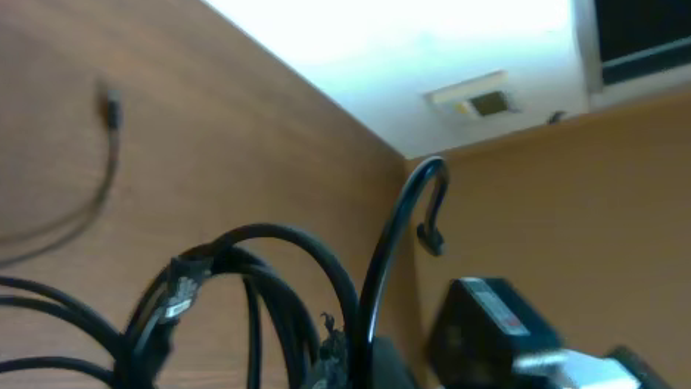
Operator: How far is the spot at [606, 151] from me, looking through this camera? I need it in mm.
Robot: approx. 826 millimeters
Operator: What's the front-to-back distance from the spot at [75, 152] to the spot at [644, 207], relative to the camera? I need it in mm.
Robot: approx. 396 millimeters
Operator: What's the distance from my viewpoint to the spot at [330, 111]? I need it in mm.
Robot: approx. 758 millimeters
